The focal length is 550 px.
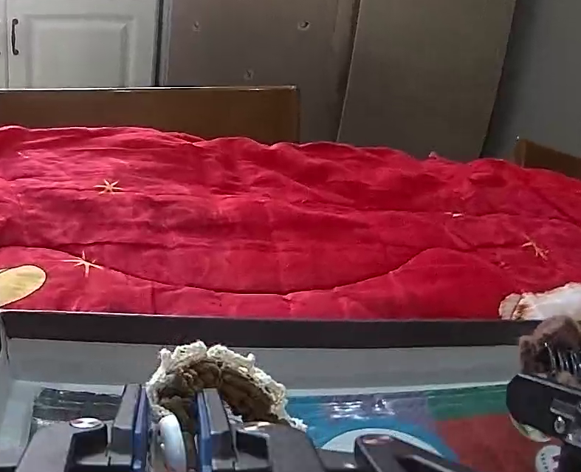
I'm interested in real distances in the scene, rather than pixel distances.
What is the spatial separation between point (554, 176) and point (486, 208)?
184 millimetres

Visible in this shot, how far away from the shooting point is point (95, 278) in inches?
11.65

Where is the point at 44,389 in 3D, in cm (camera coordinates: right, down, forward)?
(-10.0, 6.4, 20.4)

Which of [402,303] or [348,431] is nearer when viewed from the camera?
[348,431]

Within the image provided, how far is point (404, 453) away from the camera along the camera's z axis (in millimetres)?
92

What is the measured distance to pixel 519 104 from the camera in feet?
4.777

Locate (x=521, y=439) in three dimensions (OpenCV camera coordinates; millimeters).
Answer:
(118, 95, 240)

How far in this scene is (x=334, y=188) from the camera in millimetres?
452

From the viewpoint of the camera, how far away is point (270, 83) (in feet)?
4.281

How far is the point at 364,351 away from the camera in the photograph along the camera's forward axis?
0.815ft

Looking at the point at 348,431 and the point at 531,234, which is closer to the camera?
the point at 348,431

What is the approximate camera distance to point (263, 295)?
12.24 inches

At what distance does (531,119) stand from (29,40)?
145.4 centimetres

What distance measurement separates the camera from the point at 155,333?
0.221m

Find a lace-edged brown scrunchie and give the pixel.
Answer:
(214, 382)

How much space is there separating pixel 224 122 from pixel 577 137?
1038 millimetres

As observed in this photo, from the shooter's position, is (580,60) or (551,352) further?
(580,60)

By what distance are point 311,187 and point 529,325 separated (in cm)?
21.7
